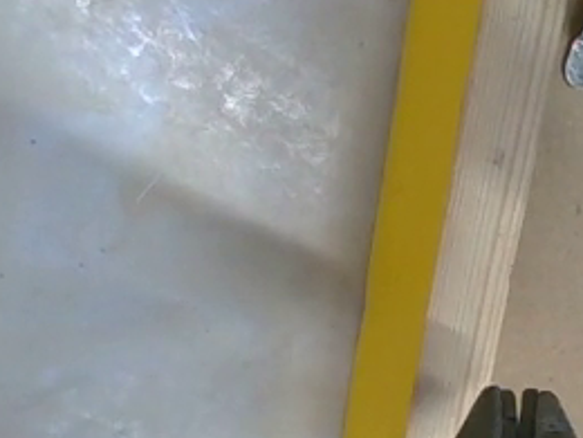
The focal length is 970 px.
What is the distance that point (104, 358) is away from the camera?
154 millimetres

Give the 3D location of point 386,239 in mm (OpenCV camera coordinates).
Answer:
(16, 3, 161)

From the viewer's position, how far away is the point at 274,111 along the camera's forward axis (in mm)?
152

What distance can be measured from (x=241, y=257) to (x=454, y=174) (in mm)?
36

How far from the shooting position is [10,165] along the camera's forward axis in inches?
5.56

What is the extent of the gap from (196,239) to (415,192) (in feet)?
0.112

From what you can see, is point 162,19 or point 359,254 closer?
point 162,19

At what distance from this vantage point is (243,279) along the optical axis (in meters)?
0.158

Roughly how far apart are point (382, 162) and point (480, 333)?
0.032 m

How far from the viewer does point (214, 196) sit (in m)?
0.152

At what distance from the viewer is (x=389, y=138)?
160 millimetres

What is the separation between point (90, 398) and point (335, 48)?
0.065 meters

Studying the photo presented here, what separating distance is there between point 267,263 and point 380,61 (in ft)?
0.120

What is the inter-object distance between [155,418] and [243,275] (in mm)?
27

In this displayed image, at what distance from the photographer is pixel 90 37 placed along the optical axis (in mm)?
140

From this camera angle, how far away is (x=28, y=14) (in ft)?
0.448

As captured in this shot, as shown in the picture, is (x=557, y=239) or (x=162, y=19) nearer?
(x=162, y=19)

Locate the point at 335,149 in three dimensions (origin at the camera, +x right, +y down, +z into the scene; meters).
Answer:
(0.007, -0.011, 0.157)

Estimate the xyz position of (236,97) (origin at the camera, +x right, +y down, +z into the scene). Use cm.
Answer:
(-0.7, -1.8, 14.9)

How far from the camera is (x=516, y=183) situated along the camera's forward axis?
0.147 m

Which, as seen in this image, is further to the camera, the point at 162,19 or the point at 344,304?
the point at 344,304
